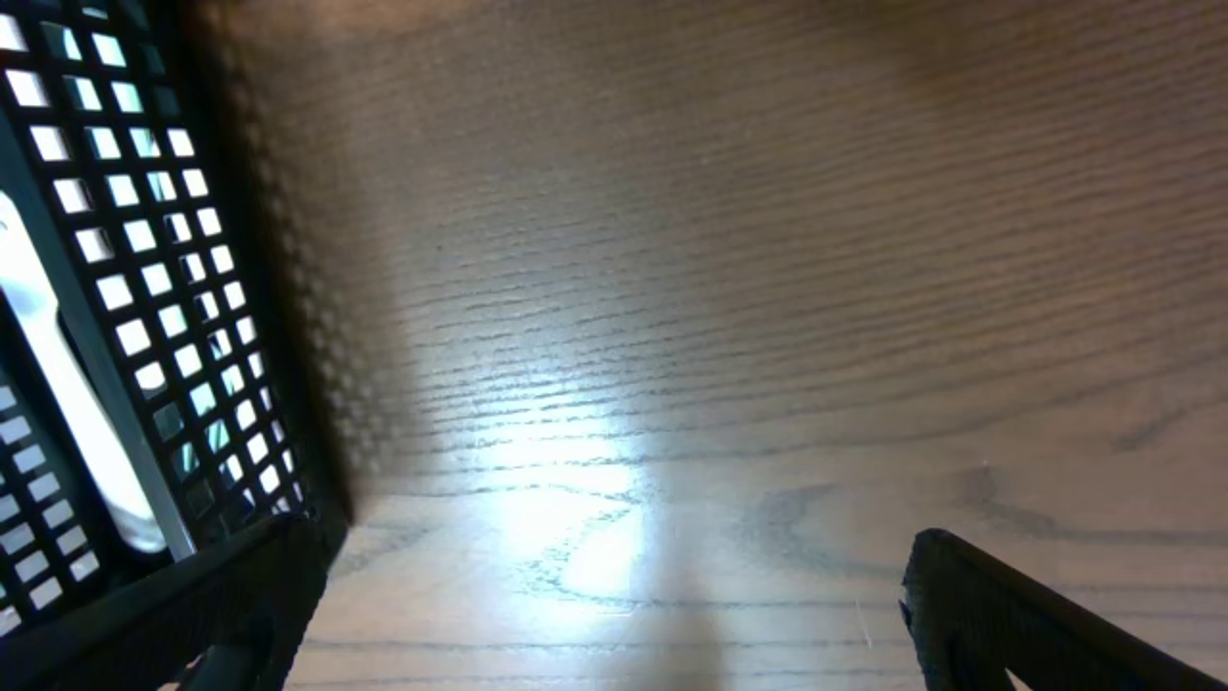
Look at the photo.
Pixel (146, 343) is 6.7 cm above the table.
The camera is 21.2 cm above the table.
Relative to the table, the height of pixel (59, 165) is 7.3 cm.
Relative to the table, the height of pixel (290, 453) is 2.2 cm.
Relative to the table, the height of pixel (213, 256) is 2.8 cm.
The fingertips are 13.4 cm off the table.
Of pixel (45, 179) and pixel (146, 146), pixel (146, 146) is lower.
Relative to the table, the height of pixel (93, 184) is 6.5 cm.
